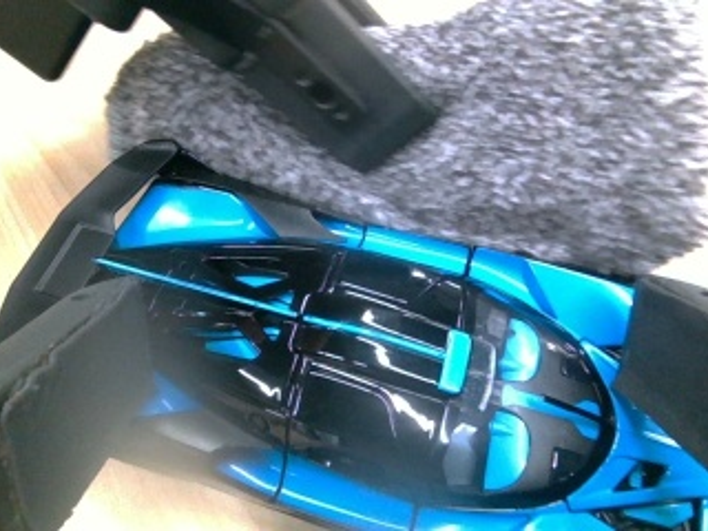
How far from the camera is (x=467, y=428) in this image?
9.0 centimetres

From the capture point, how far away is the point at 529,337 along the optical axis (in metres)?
0.10

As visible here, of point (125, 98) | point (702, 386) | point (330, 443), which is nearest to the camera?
point (702, 386)

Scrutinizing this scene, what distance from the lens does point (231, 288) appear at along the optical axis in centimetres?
10.0

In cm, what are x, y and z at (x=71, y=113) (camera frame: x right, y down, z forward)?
(-10.1, -5.4, 16.7)

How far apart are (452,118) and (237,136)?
4.8cm

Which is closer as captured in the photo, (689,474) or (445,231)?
(689,474)

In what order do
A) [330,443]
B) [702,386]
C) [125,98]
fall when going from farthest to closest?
[125,98] → [330,443] → [702,386]

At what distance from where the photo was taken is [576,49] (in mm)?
99

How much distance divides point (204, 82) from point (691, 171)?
10.2 centimetres

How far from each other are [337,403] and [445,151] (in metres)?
0.06

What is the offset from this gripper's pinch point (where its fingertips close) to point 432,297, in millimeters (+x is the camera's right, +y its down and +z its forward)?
(11, 0, -13)

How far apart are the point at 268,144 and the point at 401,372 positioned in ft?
0.19

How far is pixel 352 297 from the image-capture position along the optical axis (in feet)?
0.32

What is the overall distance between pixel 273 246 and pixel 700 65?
90mm

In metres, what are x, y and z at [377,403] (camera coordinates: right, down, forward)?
(0.004, 0.026, 0.090)

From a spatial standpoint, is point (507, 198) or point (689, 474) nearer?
point (689, 474)

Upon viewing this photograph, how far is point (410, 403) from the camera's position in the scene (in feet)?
0.30

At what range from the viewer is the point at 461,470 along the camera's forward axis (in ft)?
0.29

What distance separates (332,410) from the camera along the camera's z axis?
0.297 feet

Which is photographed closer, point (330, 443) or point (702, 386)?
point (702, 386)

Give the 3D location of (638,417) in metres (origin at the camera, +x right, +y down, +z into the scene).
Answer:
(0.050, 0.027, 0.086)

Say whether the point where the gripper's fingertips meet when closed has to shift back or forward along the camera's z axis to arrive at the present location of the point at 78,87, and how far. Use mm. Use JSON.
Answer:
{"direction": "forward", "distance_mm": 62}

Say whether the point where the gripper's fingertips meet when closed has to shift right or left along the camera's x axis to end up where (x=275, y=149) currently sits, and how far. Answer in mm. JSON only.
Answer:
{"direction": "left", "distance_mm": 24}

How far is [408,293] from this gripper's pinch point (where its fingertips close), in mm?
14

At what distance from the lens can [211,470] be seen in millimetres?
89

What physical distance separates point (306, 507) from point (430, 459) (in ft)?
0.08
